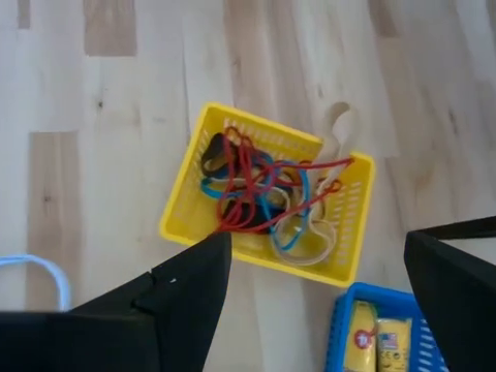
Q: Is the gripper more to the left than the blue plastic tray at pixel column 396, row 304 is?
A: yes
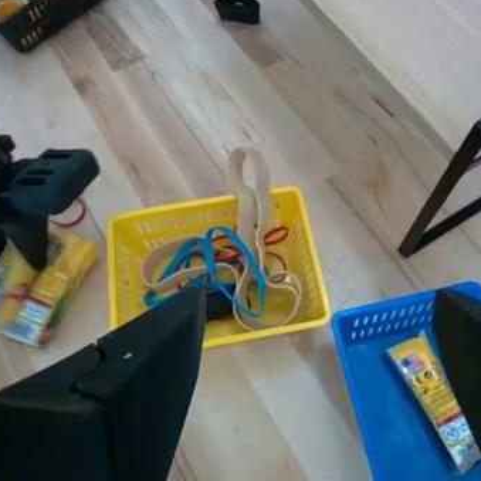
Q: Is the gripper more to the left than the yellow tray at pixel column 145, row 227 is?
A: no
